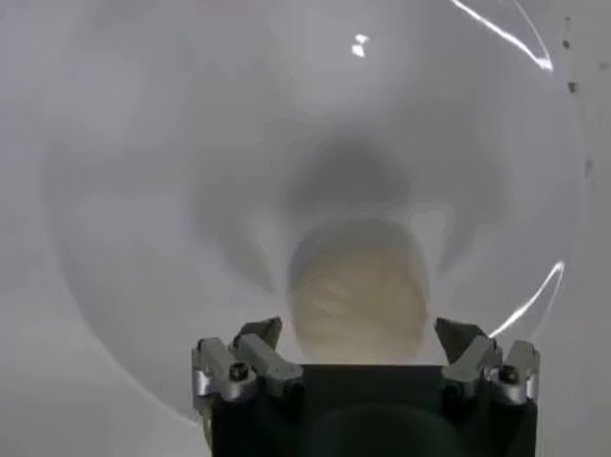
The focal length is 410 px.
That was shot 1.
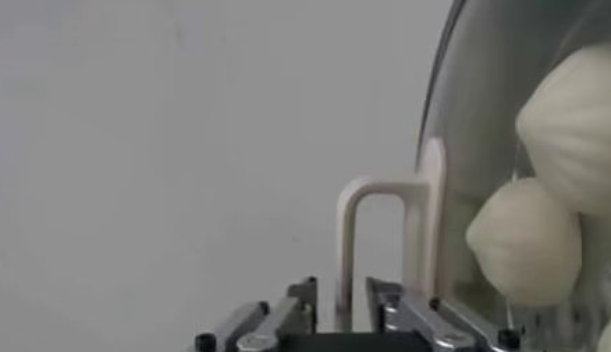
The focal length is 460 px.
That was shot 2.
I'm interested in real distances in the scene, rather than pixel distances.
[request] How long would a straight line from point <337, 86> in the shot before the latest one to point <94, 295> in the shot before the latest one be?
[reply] Straight line: 7.6 inches.
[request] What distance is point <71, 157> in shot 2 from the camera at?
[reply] Approximately 21.2 inches.
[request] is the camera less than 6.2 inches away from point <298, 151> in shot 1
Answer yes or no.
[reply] no
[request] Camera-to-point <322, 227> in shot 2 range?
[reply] Around 20.7 inches.
